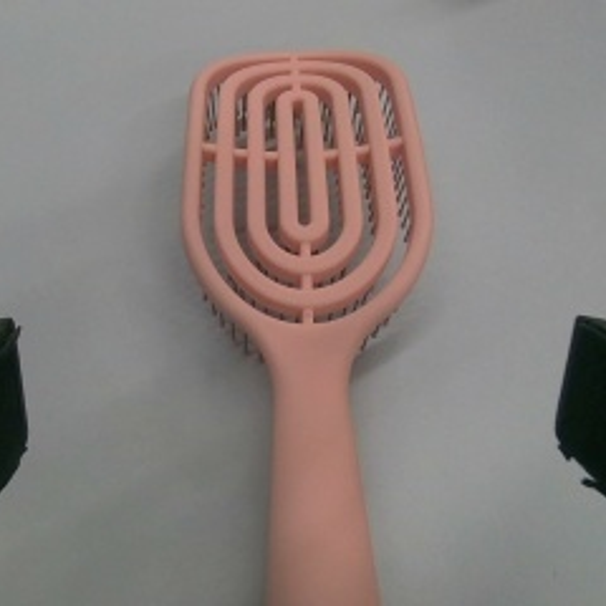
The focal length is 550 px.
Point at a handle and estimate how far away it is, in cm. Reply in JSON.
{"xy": [324, 574], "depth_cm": 12.1}
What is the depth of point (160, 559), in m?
0.148
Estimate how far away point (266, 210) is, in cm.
17.2
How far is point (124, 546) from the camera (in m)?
0.149
